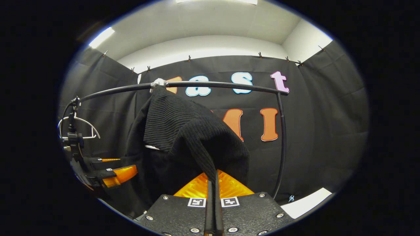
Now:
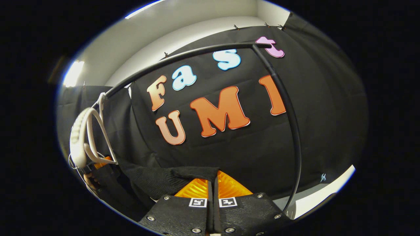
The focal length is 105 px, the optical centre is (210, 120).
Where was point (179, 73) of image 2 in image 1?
[196, 81]
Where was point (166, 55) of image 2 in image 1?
[189, 58]
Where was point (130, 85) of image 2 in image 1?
[142, 72]
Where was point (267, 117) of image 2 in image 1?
[257, 141]
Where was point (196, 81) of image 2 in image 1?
[209, 94]
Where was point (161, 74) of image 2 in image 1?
[179, 75]
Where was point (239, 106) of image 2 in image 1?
[238, 126]
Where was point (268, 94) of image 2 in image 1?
[264, 123]
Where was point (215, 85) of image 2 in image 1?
[224, 103]
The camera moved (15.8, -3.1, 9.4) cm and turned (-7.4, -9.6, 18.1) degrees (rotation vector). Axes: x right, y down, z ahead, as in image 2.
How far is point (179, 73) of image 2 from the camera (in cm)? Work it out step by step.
Match in image 1: (196, 81)
Lens distortion: too large to triangulate
Estimated depth ≈ 87.8 cm
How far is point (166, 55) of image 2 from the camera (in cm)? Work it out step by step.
Match in image 1: (189, 58)
Lens distortion: too large to triangulate
Estimated depth ≈ 94.7 cm
